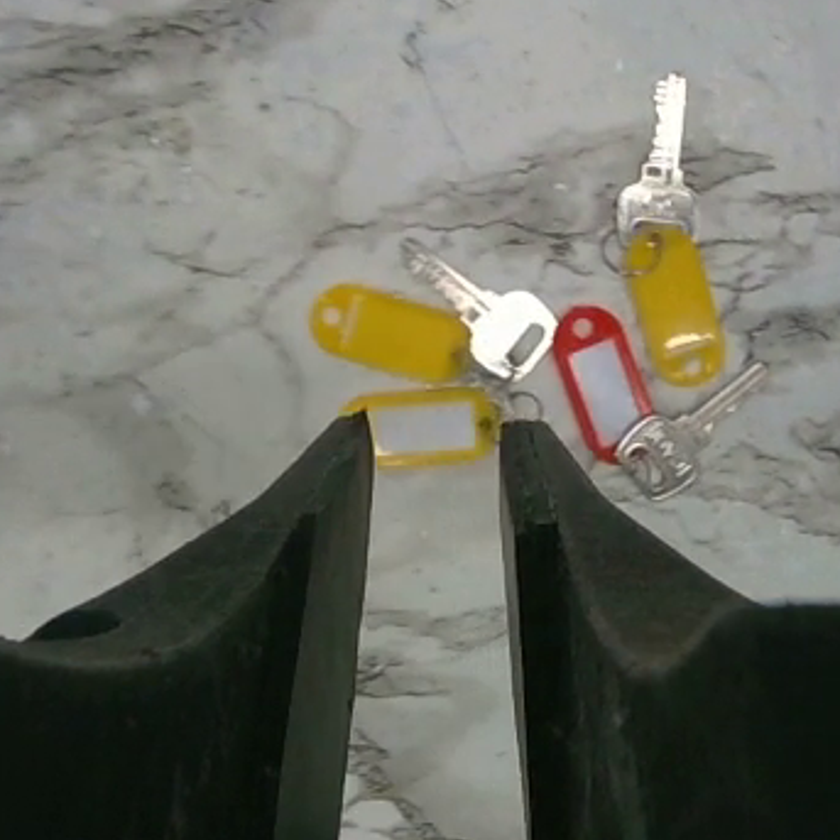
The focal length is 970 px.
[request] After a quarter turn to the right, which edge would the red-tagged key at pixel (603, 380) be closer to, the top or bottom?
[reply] bottom
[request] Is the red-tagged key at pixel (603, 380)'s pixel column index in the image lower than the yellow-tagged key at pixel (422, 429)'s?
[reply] no
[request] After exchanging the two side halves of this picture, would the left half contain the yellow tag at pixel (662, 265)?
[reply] yes
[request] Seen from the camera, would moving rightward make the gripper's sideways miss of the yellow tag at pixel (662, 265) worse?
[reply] no
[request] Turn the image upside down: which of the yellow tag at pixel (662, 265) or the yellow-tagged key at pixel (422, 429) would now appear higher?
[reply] the yellow-tagged key
